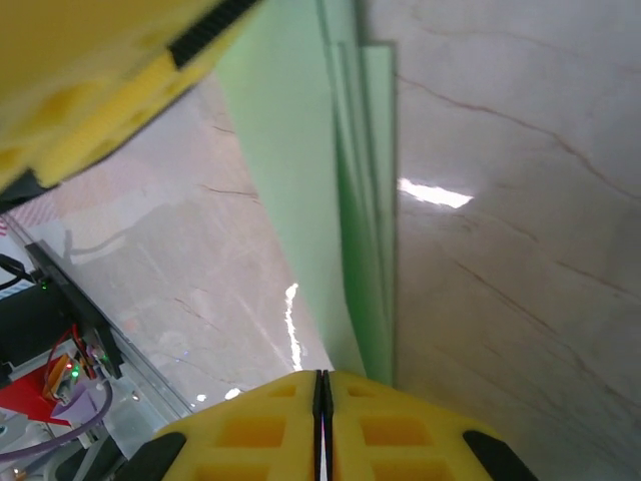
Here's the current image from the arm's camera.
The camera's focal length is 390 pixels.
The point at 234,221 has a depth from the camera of 11 cm.
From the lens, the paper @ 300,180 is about 8 cm away.
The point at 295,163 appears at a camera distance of 8 cm.
